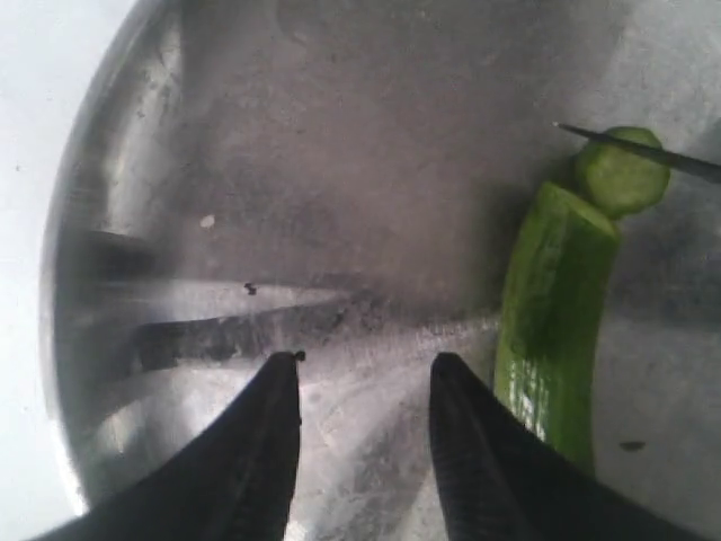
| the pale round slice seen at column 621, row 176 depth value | 14 centimetres. |
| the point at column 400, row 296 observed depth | 16 centimetres. |
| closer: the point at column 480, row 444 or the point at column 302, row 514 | The point at column 480, row 444. |
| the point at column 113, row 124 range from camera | 14 centimetres. |
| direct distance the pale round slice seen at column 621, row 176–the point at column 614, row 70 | 4 centimetres. |
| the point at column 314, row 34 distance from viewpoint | 15 centimetres. |
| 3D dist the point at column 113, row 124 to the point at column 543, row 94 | 12 centimetres. |
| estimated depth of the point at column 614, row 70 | 16 centimetres. |
